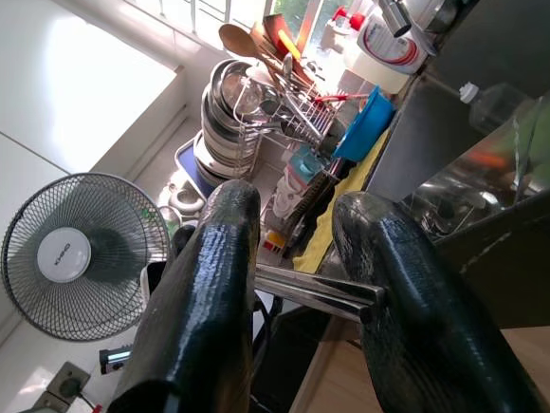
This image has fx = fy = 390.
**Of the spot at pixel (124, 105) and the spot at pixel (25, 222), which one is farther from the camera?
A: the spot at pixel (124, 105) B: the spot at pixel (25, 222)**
A: the spot at pixel (124, 105)

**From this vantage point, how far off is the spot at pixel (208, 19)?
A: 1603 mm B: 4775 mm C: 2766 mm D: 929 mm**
D: 929 mm

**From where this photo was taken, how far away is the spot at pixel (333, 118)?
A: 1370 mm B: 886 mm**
B: 886 mm

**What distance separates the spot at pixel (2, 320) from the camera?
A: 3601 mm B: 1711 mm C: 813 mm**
C: 813 mm

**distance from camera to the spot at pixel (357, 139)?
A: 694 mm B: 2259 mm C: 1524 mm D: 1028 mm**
A: 694 mm

